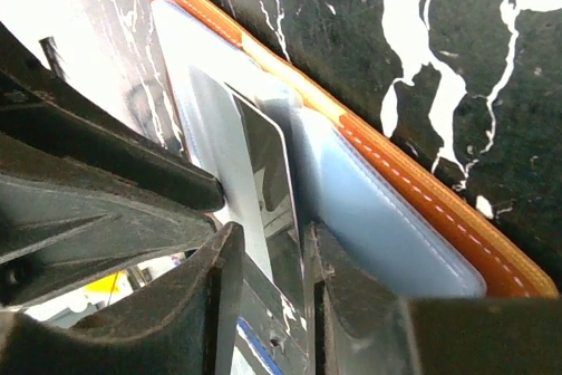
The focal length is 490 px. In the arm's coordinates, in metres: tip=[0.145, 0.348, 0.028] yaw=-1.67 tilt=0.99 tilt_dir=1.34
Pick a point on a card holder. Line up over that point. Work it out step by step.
Card holder: pixel (513, 276)
Spot straight below the gripper: (286, 224)
Error right in the picture ≈ 0.065 m
Error up in the picture ≈ 0.044 m (measured in the arm's xy plane; from this camera angle, the point appears below the landing spot)
Picture right, in the arm's axes = (cos(yaw), sin(yaw)) = (cos(-1.67), sin(-1.67)) = (-0.099, -0.995)
Picture up, in the arm's axes = (-sin(yaw), cos(yaw)) = (0.995, -0.099)
Move = error right * picture right + error up * picture up = 0.065 * (-0.099, -0.995) + 0.044 * (0.995, -0.099) = (0.037, -0.069) m
Goal = tip + move = (0.145, 0.348) + (0.037, -0.069) = (0.182, 0.279) m
Length of the move = sqrt(0.037^2 + (-0.069)^2) = 0.078 m
Lined up before the move (within 0.02 m)? 0.078 >= 0.02, so no
